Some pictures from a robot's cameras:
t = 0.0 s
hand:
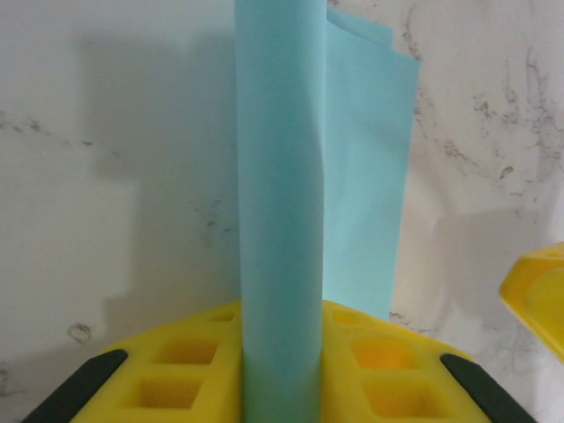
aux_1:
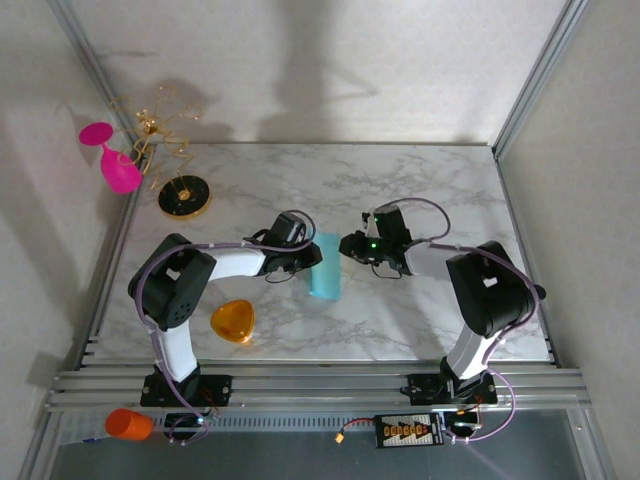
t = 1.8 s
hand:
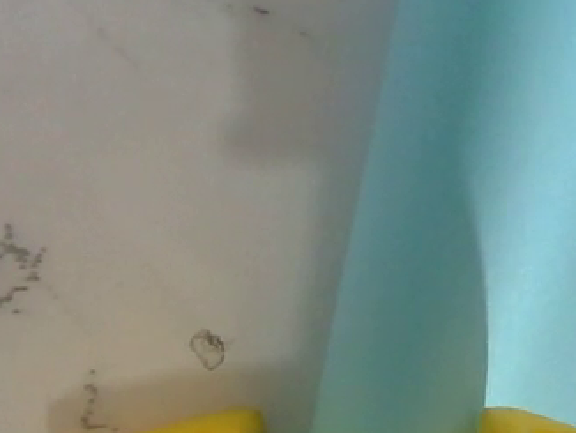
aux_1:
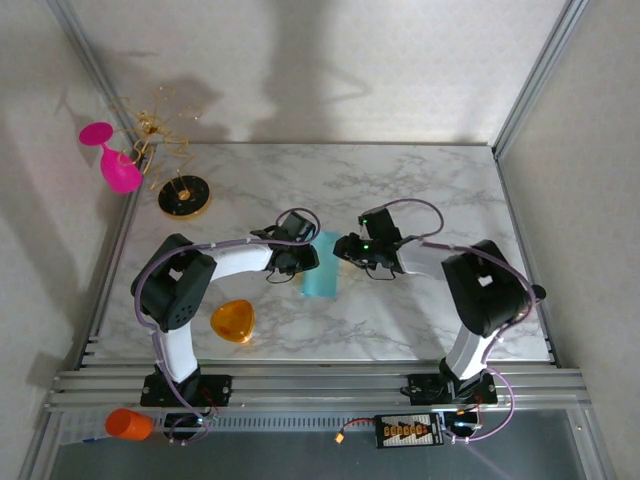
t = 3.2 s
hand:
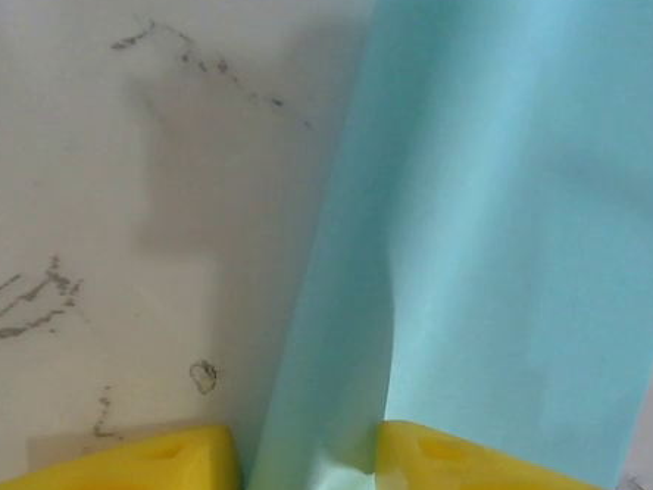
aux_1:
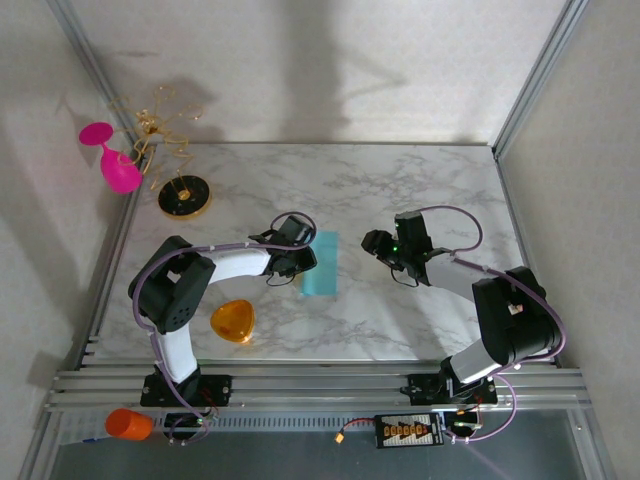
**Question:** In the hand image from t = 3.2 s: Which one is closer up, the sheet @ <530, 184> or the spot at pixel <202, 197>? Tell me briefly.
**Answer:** The closer one is the spot at pixel <202, 197>.

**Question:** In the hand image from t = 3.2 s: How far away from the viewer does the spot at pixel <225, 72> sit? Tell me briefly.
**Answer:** Maybe 3.1in.

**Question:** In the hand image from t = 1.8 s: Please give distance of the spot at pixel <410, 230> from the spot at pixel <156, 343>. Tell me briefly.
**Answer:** They're about 1.4in apart.

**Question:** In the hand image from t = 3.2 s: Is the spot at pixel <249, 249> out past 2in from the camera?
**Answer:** yep

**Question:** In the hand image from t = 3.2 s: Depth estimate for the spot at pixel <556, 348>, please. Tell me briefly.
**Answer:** Close to 4.6in.

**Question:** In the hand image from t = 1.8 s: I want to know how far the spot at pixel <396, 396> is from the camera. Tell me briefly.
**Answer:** The camera is 3.7in from the spot at pixel <396, 396>.

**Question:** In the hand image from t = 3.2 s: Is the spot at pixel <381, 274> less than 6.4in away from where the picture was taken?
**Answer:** yep

